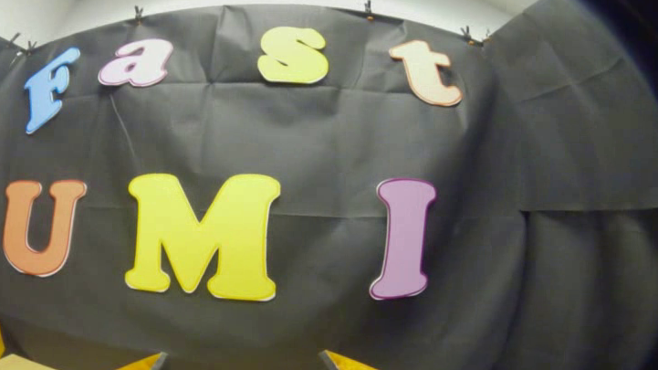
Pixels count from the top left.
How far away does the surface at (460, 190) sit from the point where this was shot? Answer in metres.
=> 0.747 m
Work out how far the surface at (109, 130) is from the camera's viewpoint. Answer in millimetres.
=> 614 mm
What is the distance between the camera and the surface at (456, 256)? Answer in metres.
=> 0.698 m
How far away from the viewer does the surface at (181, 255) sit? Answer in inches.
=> 22.3 in
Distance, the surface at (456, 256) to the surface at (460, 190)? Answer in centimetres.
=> 19.3 cm
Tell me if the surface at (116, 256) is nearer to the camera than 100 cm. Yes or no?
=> yes
